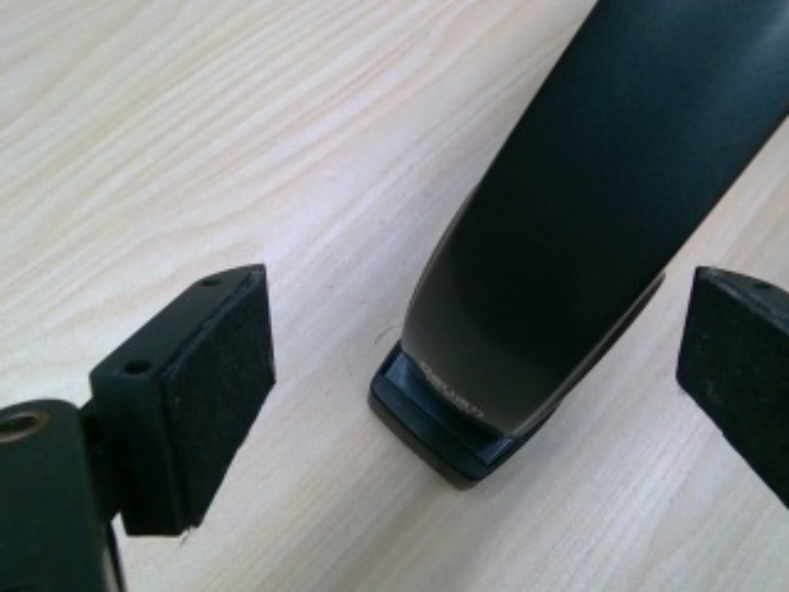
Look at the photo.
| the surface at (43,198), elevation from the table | 0.000 metres |
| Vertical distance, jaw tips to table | 0.072 metres |
